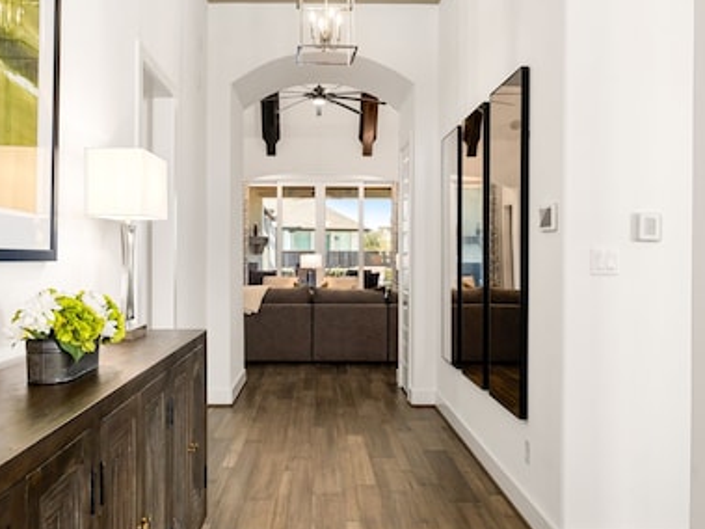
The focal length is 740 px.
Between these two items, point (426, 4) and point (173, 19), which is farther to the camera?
point (426, 4)

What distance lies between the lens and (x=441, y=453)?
4.60 m

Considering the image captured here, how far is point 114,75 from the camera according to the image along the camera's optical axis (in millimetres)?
3174

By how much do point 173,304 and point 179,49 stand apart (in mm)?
1631

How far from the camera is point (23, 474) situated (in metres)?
1.17

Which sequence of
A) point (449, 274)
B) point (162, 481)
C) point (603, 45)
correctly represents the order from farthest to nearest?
1. point (449, 274)
2. point (603, 45)
3. point (162, 481)

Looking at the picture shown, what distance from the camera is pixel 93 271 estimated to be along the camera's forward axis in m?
2.93

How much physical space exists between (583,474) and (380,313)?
4.91m

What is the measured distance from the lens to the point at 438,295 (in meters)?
5.97

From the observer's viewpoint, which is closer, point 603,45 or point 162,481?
point 162,481

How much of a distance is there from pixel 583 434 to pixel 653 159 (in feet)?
3.76

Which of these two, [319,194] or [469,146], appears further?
[319,194]

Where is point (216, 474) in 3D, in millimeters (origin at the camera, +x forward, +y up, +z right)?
(4069, -1163, -757)

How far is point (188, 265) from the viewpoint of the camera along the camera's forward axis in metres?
5.10

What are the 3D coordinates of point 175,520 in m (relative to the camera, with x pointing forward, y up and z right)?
(2.39, -0.83, -0.58)

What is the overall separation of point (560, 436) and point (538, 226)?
0.93 metres

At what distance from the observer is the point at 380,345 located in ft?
26.1

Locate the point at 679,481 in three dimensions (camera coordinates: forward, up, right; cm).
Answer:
(305, -88, 132)

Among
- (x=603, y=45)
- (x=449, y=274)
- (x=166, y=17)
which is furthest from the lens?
(x=449, y=274)

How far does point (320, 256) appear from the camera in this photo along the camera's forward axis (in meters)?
13.0

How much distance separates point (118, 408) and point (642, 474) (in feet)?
7.33

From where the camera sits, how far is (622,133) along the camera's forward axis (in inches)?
118

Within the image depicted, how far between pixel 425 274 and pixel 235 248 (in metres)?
1.66
